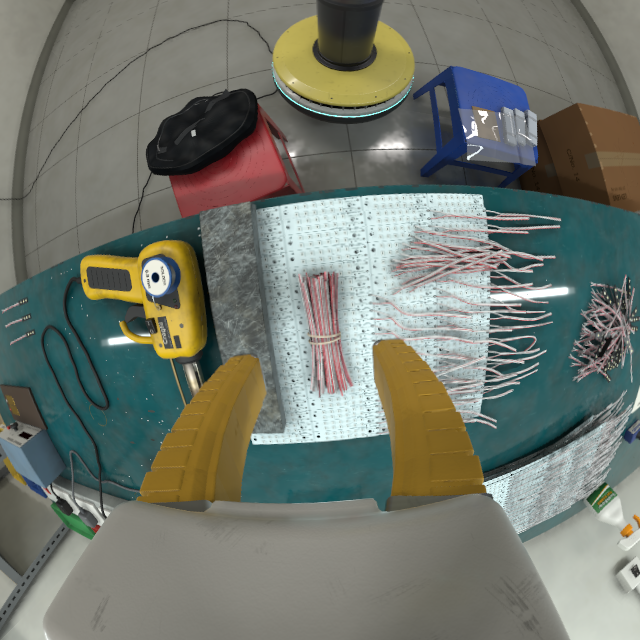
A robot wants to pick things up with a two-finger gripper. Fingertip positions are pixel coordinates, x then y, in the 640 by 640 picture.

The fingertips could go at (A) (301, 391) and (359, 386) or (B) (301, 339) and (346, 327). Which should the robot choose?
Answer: B

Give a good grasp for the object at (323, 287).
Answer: [[296, 336], [351, 330]]

